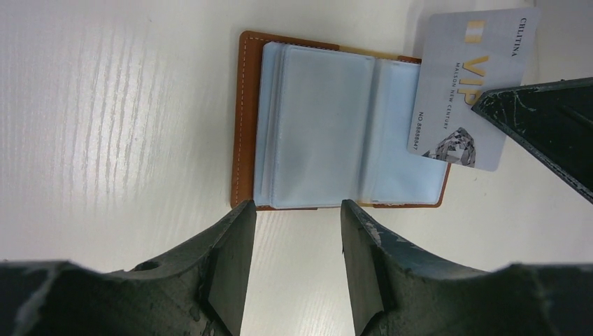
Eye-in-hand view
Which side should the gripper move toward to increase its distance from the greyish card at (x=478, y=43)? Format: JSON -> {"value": "left"}
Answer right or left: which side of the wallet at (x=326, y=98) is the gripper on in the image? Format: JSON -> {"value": "left"}
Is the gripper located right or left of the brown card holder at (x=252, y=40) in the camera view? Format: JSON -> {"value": "right"}
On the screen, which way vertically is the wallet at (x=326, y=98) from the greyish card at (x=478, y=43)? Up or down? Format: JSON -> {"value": "down"}
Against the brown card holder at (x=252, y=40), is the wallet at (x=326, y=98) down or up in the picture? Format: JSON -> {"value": "down"}
